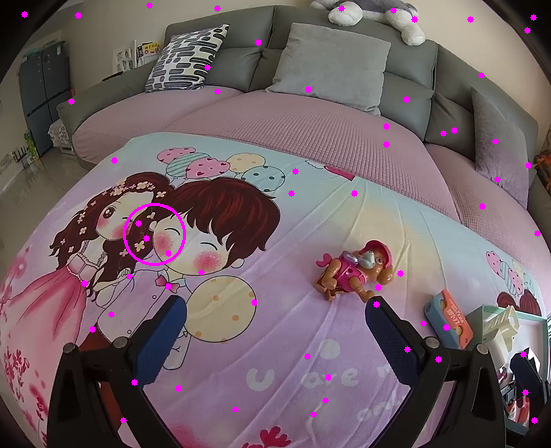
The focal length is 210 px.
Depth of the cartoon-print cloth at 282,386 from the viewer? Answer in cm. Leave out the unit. 13.5
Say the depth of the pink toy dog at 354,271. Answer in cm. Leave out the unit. 17.6
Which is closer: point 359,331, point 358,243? point 359,331
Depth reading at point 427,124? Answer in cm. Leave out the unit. 62.0
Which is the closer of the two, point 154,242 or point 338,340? point 338,340
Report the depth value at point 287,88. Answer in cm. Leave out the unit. 60.1
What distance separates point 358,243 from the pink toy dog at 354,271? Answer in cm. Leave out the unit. 5.7
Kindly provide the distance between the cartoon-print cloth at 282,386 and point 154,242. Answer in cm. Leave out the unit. 18.8
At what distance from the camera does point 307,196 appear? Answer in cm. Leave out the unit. 26.4
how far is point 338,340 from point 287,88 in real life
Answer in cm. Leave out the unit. 74.6
